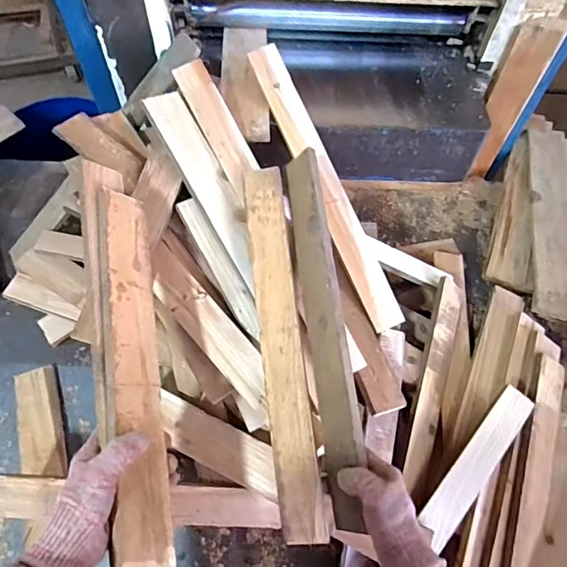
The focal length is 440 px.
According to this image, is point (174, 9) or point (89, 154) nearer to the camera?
point (89, 154)

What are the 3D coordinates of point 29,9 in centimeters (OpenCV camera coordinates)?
(-122.4, -132.0, 211.7)

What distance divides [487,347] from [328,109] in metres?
0.479

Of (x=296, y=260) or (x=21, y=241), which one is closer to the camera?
(x=296, y=260)

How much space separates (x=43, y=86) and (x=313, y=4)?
1.968 metres

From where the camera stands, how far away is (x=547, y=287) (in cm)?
78.5

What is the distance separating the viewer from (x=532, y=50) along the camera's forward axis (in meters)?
0.750

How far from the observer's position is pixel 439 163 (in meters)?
0.765

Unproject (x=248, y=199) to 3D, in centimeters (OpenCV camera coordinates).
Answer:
(-4.9, -12.0, 62.3)

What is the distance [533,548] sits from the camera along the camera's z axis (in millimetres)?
585

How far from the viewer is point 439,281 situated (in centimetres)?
75.3

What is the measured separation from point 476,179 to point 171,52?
70.0 cm

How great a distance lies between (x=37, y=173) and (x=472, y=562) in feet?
3.639

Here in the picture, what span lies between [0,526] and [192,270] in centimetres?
46.4

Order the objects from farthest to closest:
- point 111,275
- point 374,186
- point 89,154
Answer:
point 374,186, point 89,154, point 111,275

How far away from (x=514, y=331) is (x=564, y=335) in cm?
13.1

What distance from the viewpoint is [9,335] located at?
2.551 ft

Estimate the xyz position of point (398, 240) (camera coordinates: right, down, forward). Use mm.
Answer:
(243, -91, 923)

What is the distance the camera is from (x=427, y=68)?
2.602ft

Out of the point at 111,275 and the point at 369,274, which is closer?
the point at 111,275

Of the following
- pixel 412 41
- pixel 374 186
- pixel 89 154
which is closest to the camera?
pixel 89 154

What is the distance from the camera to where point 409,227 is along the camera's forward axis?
0.938 meters

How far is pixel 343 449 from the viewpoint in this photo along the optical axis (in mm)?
516
